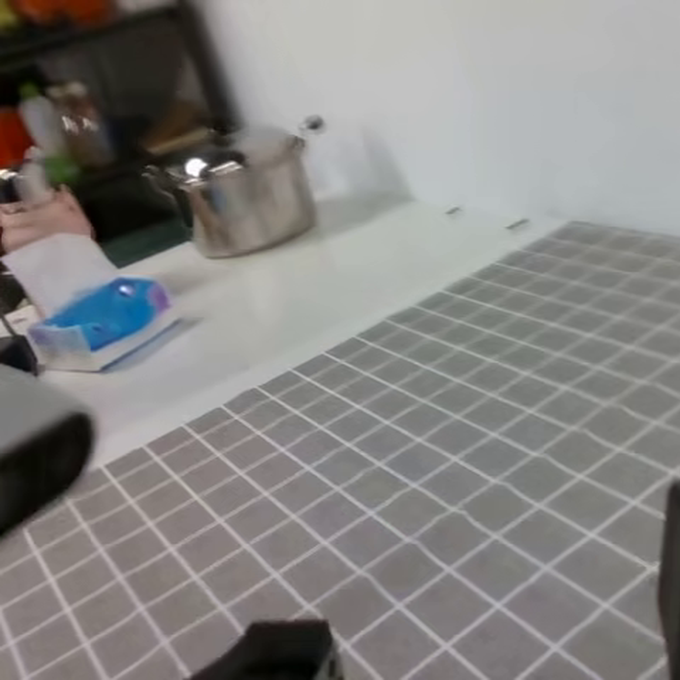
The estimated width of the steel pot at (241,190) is 0.6 feet.
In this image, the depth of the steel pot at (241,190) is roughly 4.0 feet.
